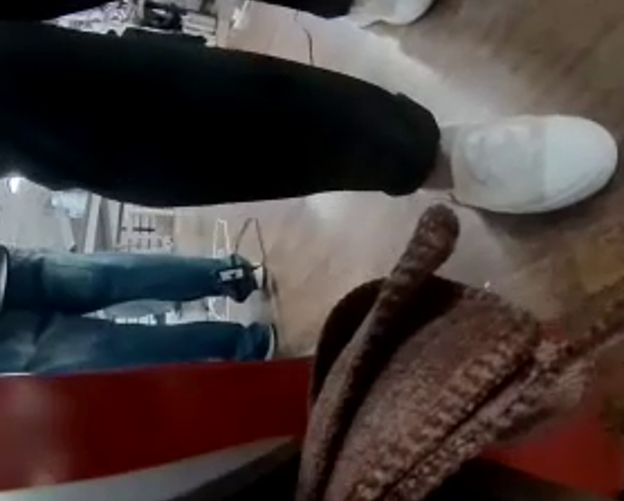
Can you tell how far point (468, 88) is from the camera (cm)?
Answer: Maybe 39.4 centimetres.
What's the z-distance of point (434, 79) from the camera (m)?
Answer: Approximately 0.448 metres.
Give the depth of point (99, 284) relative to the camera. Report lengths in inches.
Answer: 33.5 inches.
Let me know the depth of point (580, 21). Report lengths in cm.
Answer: It's roughly 25.6 centimetres from the lens.
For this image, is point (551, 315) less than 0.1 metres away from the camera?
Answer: no
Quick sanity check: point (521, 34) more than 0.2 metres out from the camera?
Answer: yes
